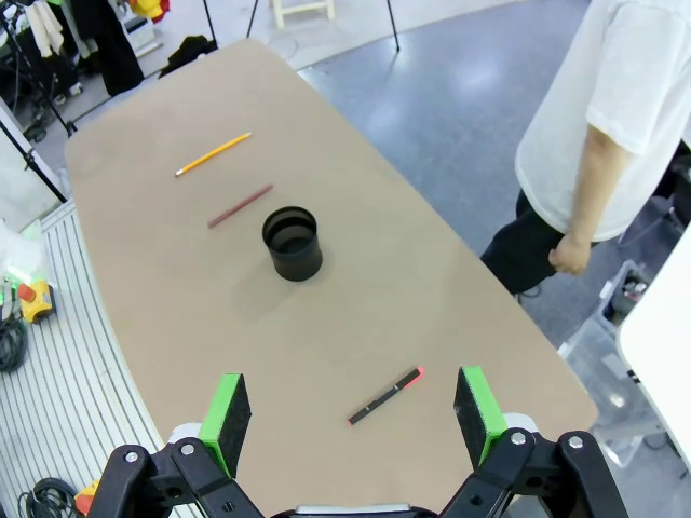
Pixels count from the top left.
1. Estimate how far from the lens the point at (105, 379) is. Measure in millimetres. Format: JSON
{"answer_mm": 700}
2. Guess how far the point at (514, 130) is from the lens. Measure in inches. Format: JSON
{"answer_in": 79.3}
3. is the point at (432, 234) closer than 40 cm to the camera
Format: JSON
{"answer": false}
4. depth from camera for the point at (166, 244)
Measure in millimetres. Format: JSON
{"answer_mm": 674}
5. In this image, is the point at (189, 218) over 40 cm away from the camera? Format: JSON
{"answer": true}
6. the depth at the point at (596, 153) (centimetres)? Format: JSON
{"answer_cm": 53.2}
